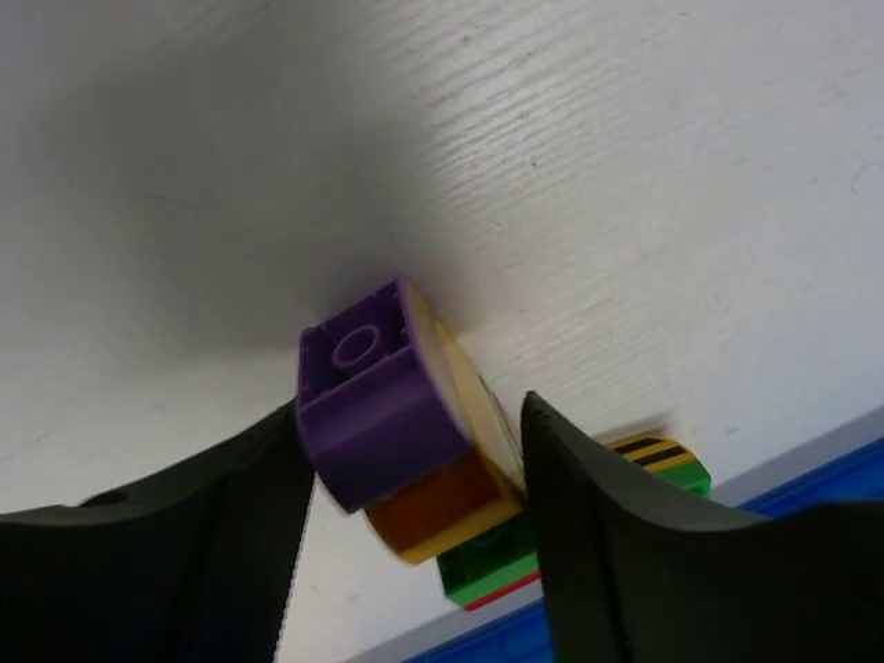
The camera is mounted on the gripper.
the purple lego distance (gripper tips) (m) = 0.044
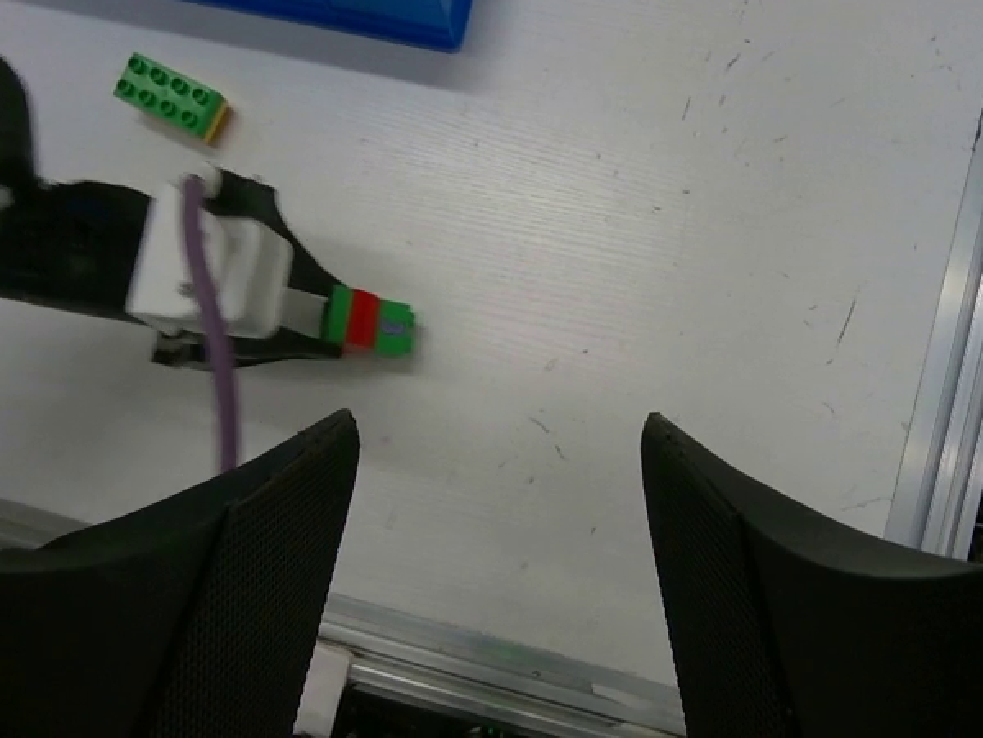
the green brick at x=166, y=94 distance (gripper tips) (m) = 0.393
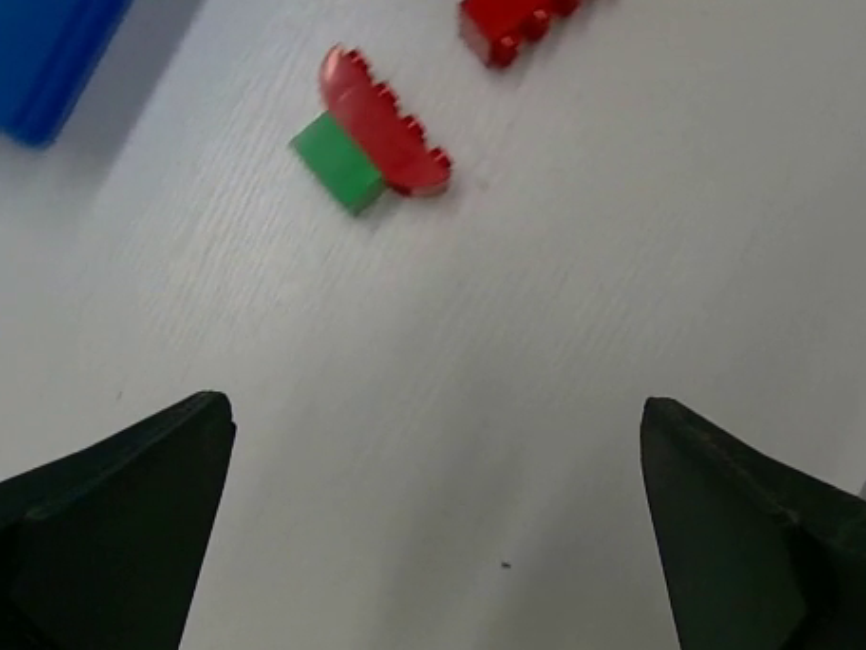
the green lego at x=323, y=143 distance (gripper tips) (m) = 0.158
